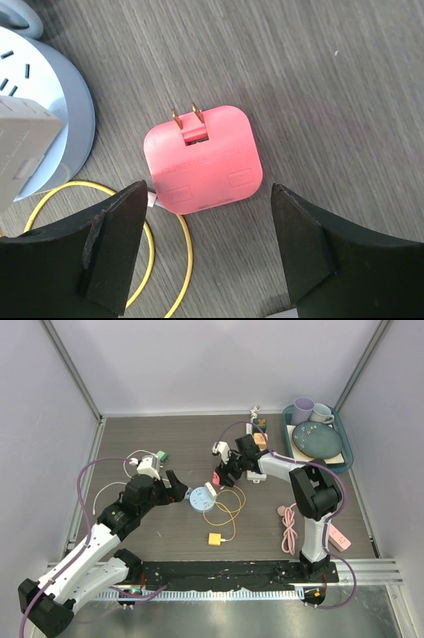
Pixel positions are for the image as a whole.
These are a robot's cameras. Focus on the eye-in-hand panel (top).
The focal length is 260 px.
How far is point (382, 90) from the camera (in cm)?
15.9
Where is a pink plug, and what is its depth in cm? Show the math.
Pixel: (202, 159)
Endpoints: (149, 169), (254, 141)
Apparent span = √((254 - 149)² + (169 - 141)²) = 109 px
True span ≈ 6.3 cm
Depth = focal length × true span / apparent span = 260 × 6.3 / 109 = 15.0 cm
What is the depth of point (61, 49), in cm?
16.7
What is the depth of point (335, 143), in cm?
16.3
